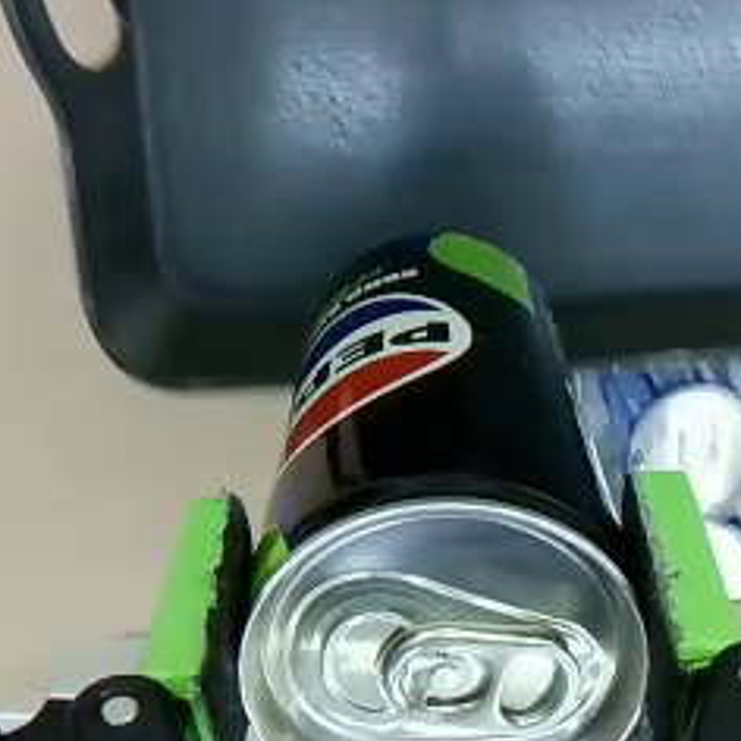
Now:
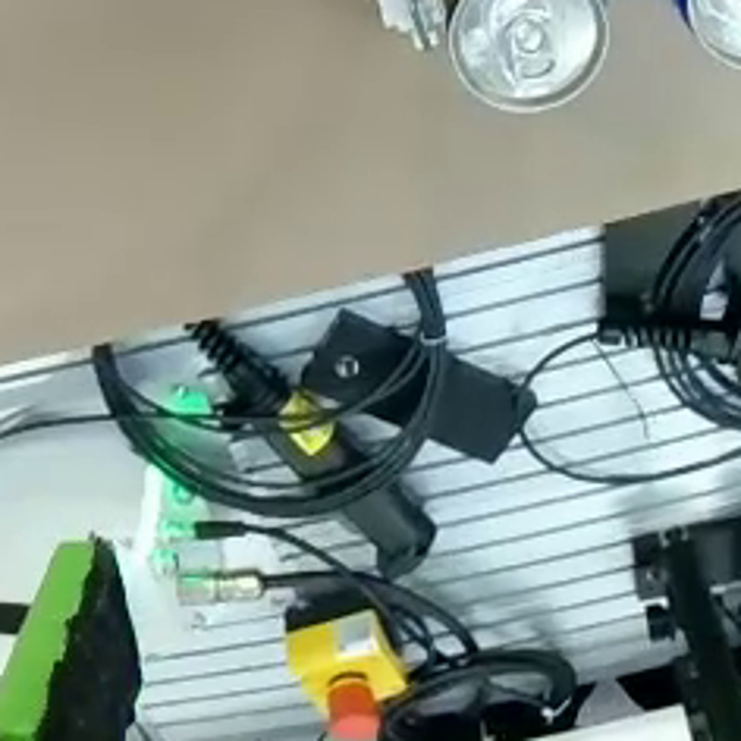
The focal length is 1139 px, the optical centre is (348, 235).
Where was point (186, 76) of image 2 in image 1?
hidden
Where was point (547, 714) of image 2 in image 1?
out of view
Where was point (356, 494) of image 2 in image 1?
out of view
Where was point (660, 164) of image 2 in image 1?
hidden
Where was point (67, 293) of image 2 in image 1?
[78, 670]
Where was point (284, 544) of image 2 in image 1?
out of view
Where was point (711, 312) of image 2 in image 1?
out of view
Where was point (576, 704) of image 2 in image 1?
out of view
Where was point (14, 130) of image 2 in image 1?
[65, 530]
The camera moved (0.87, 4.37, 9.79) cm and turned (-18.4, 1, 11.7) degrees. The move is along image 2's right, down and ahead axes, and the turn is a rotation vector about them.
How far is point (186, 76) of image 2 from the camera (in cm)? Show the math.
Same point in image 1: hidden, so can't triangulate
Estimated depth ≈ 50.2 cm
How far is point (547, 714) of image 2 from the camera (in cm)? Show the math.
Same point in image 1: out of view, so can't triangulate
Estimated depth ≈ 90.8 cm
